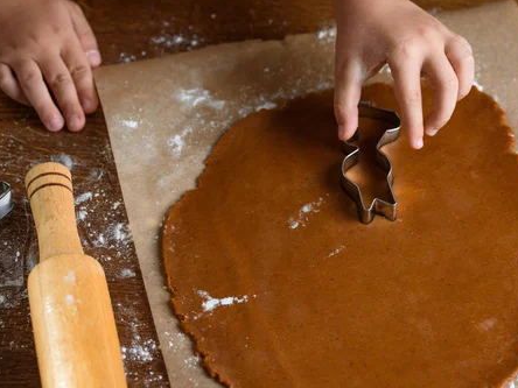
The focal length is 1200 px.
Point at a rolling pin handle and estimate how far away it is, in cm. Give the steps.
Location: (53, 210)
Opposite edges: (44, 163), (61, 253)
Apparent span = √((61 - 44)² + (253 - 163)²) = 92 px
True span ≈ 6.5 cm
Depth = focal length · true span / apparent span = 1200 · 6.5 / 92 = 84.8 cm
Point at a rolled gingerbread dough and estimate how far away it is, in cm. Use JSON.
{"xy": [351, 273], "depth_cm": 88.1}
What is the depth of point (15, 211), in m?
0.934
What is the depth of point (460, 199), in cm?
92.2
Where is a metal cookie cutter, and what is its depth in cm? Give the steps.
Location: (379, 159)
Opposite edges: (366, 224), (375, 106)
Apparent span = √((375 - 366)² + (224 - 106)²) = 118 px
True span ≈ 9.3 cm
Depth = focal length · true span / apparent span = 1200 · 9.3 / 118 = 94.6 cm
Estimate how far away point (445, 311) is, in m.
0.856
